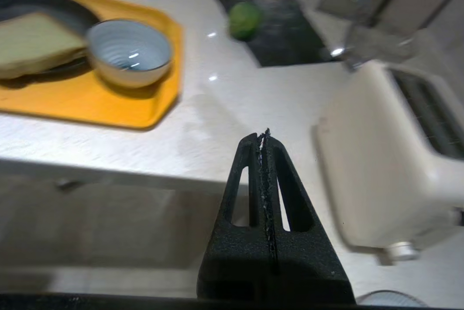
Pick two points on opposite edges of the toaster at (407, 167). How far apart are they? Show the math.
True span ~ 24.5 cm
Opposite edges: (361, 66), (441, 240)
Span in the image = sqrt((441 - 361)**2 + (240 - 66)**2) = 192 px
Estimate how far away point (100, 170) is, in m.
0.349
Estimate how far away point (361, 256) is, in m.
0.392
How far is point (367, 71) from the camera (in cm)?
37.6
